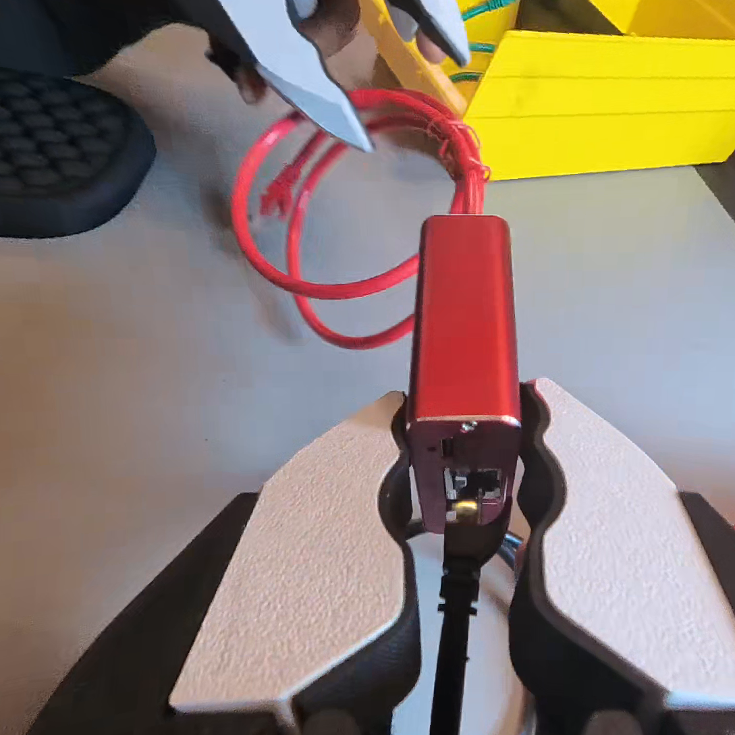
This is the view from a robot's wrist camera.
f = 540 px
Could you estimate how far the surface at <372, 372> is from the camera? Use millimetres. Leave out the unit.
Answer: 289
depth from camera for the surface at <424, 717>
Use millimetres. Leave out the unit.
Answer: 187
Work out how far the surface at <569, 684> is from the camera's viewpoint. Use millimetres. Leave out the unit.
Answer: 61
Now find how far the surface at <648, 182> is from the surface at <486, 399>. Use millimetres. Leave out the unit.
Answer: 417
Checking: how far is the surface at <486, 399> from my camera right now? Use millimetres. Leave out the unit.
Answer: 105
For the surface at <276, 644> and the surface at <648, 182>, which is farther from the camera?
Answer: surface at <648, 182>
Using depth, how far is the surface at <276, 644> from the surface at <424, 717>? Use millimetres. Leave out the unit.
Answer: 156
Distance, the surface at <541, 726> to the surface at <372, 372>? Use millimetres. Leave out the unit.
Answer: 180
